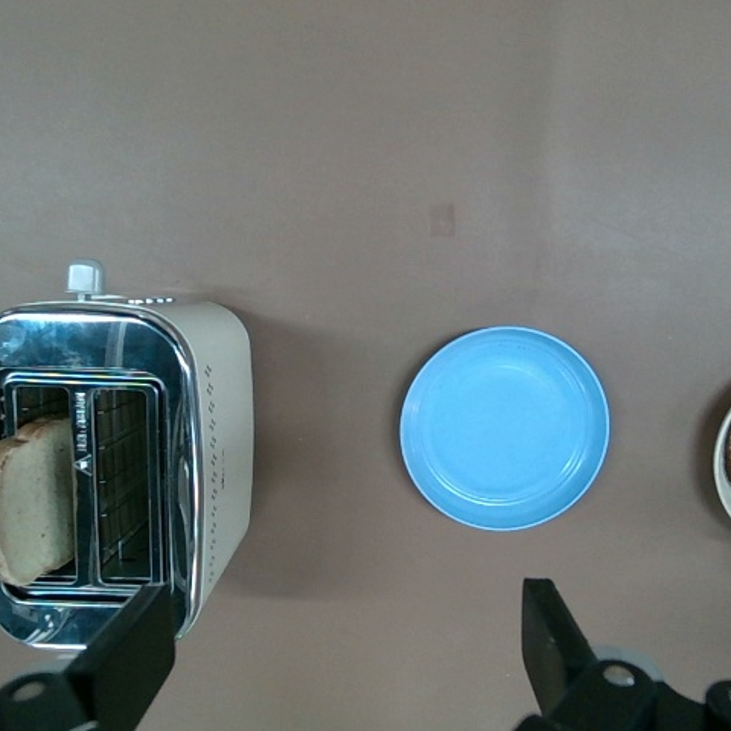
What's the distance to the slice at <23, 488> from the camera position (m)? Tell me briefly.
=> Around 0.376 m.
To pick up the blue plate, how wide is it across (m)? Tell me briefly.
=> 0.198 m
Which is at less depth: the blue plate or the toaster? Tell me briefly.
=> The toaster is the nearer one.
